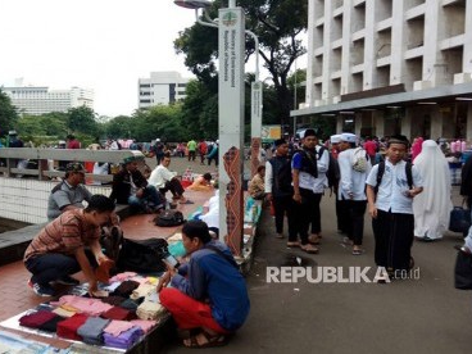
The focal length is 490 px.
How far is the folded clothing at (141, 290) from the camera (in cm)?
488.7
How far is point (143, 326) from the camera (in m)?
4.16
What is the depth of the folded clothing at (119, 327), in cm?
397.2
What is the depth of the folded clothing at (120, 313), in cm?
430.5
